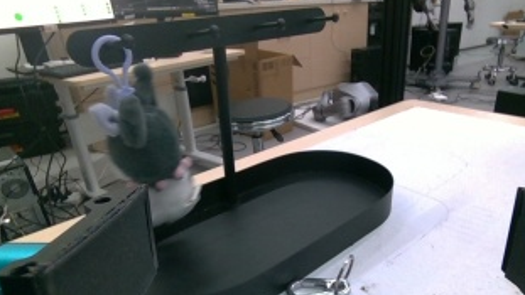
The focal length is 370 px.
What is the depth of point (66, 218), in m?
1.610
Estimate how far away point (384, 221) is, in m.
0.364
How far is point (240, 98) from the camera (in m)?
2.469
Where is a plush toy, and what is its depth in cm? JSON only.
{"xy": [144, 145], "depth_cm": 27.2}
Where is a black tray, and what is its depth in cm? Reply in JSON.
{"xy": [250, 243], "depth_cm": 33.9}
